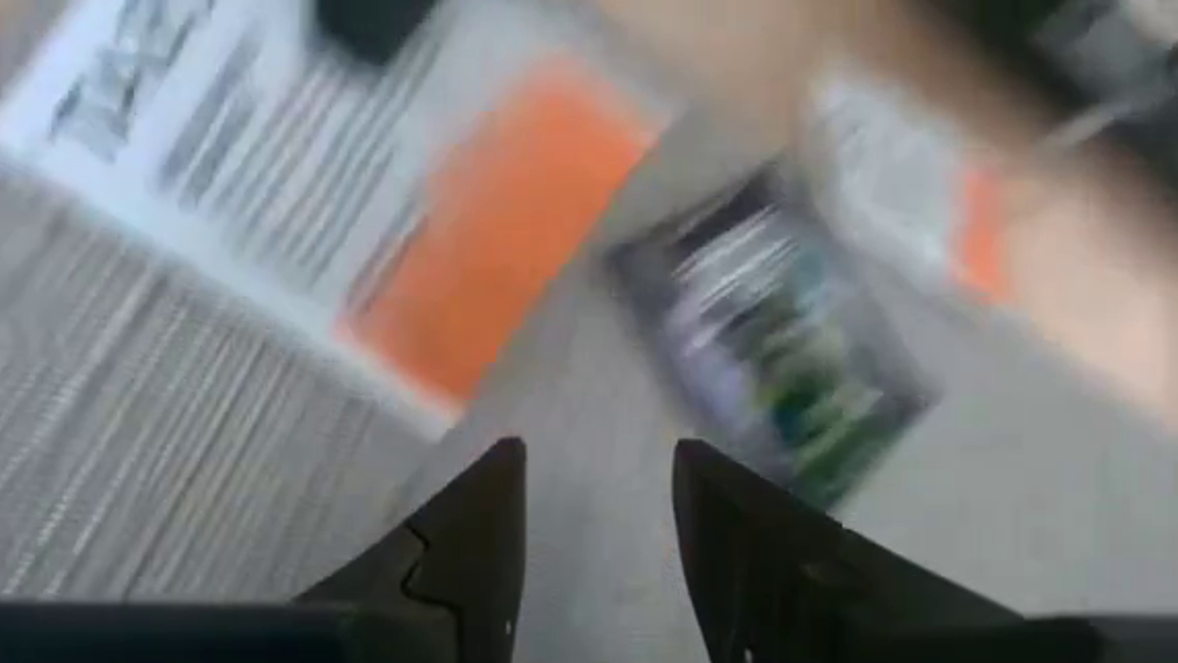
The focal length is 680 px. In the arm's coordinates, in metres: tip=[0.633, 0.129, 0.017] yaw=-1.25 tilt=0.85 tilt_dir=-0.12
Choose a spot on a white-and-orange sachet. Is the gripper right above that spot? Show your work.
White-and-orange sachet: pixel (314, 186)
Going straight down, the gripper lands at: (550, 502)
Gap right in the picture ~ -0.049 m
Gap up in the picture ~ 0.050 m
Picture right, in the arm's axes = (cos(yaw), sin(yaw)) = (cos(-1.25), sin(-1.25)) = (0.315, -0.949)
Picture up, in the arm's axes = (-sin(yaw), cos(yaw)) = (0.949, 0.315)
Move = gap right * picture right + gap up * picture up = -0.049 * (0.315, -0.949) + 0.050 * (0.949, 0.315) = (0.032, 0.062) m
Target = tip + move = (0.633, 0.129) + (0.032, 0.062) = (0.665, 0.191) m
Distance to move = sqrt(0.032**2 + 0.062**2) = 0.070 m
Lined up (within 0.02 m)? 0.070 >= 0.02, so no
